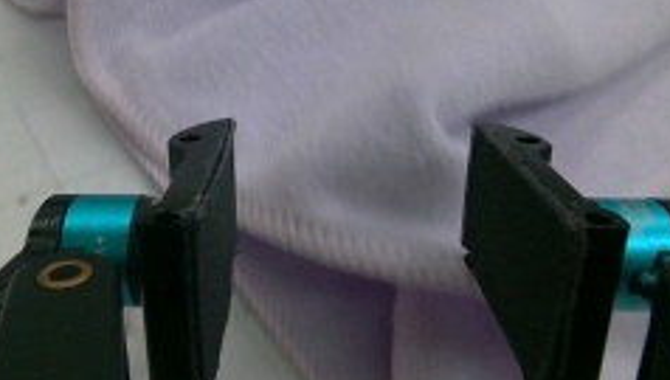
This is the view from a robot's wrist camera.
Is the point at <584, 277> or is the point at <268, 311> the farther one from the camera? Answer: point at <268, 311>
The point at <159, 97> and the point at <7, 9>: distance? (in cm) Number only. Answer: 6.3
In terms of distance from the camera, does the point at <159, 97> exceed the point at <7, 9>? (yes/no) Answer: No
Could you estimate how far the point at <102, 229> is from the camera? (in cm) Number only. Answer: 7.6
Camera-to-point at <378, 344> range? (in cm) Number only. Answer: 13.5
Give me the depth of the point at <32, 21>. (in cm) Number only. Answer: 16.2
